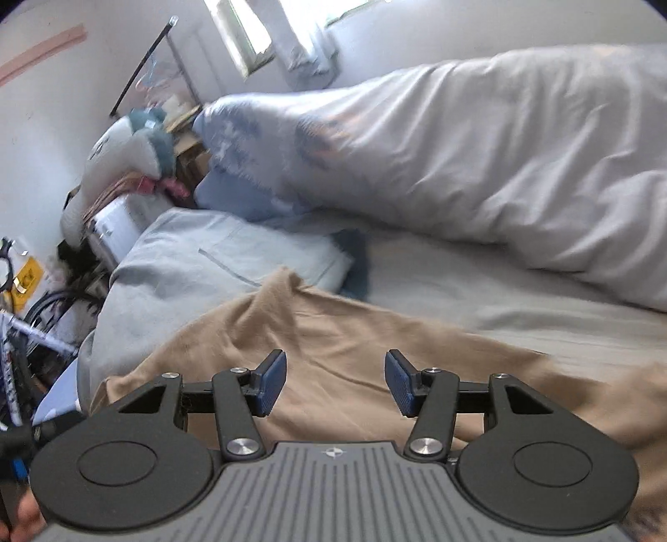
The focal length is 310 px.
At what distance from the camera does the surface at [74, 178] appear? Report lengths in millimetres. 1404 millimetres.
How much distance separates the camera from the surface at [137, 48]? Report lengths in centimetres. It's about 125.9 centimetres away.
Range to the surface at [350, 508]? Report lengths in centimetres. Its depth is about 4.1 centimetres.
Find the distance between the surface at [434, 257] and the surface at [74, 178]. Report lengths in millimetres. Just about 2162 millimetres.
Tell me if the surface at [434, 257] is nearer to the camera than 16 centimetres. No
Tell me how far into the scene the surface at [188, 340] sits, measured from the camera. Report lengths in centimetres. I'd estimate 20.9 centimetres.
